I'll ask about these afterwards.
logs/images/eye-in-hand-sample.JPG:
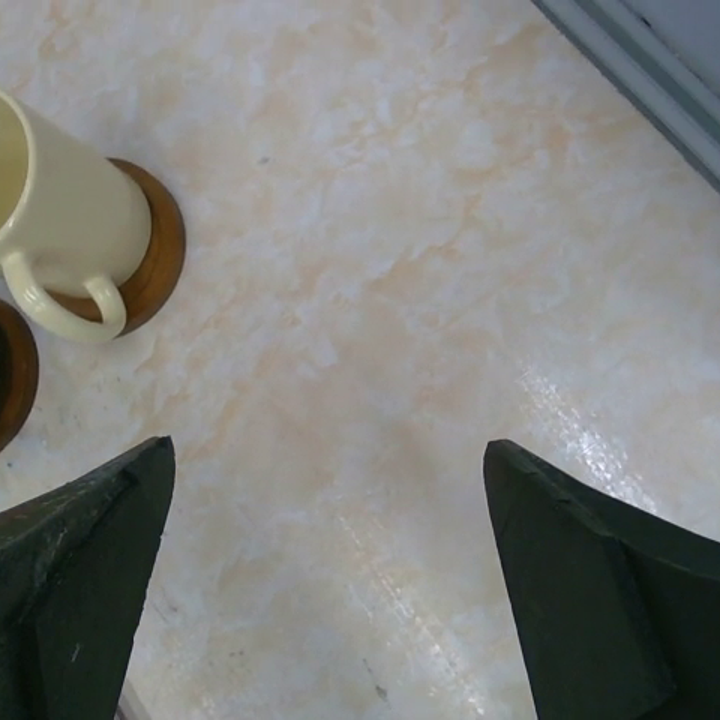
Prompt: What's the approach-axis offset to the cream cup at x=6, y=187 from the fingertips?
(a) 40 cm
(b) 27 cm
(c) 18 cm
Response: (c)

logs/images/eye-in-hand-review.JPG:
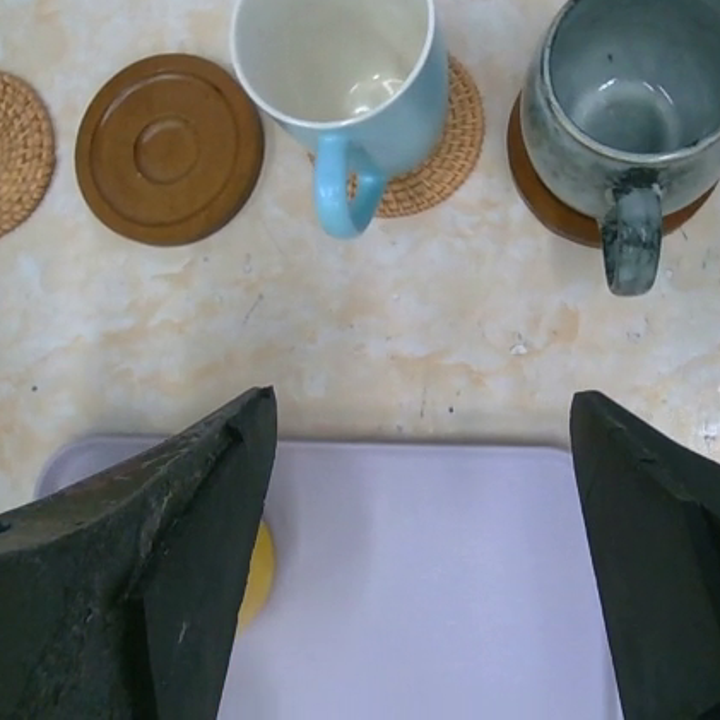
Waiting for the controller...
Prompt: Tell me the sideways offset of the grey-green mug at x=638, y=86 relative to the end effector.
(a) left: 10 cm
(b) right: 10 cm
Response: (b)

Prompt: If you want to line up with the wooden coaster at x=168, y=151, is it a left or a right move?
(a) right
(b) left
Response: (b)

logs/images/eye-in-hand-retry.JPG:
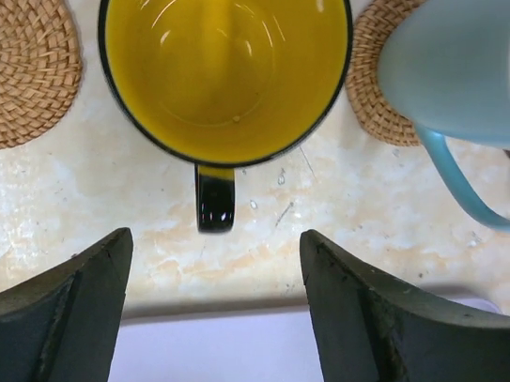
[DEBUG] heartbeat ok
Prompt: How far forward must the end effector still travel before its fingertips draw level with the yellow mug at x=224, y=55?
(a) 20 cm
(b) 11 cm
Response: (b)

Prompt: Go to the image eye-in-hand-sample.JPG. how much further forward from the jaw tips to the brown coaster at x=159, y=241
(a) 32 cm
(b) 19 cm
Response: (b)

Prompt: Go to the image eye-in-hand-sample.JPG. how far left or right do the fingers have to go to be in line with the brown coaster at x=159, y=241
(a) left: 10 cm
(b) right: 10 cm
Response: (a)

